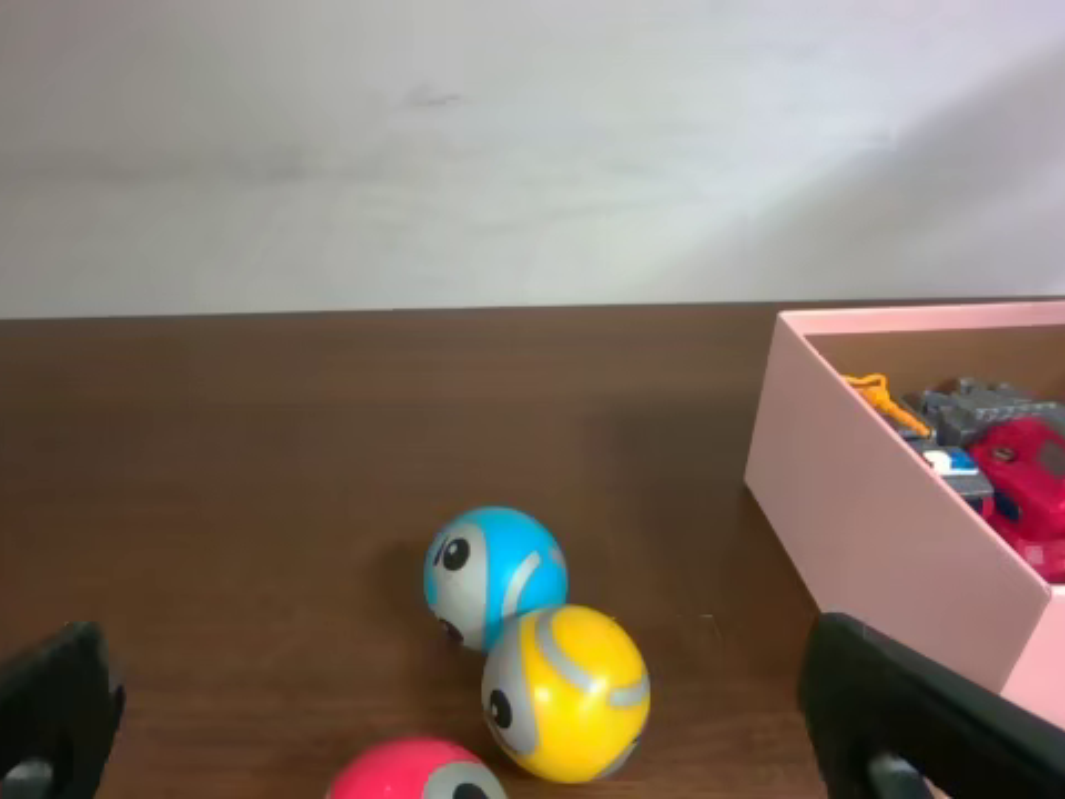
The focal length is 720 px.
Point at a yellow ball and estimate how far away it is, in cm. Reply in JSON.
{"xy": [564, 673], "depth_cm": 23.3}
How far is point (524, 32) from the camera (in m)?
0.53
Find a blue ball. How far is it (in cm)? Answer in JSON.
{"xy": [495, 567], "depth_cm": 27.8}
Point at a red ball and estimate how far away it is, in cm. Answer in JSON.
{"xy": [411, 766], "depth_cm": 20.4}
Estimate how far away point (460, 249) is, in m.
0.60
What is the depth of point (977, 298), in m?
0.62
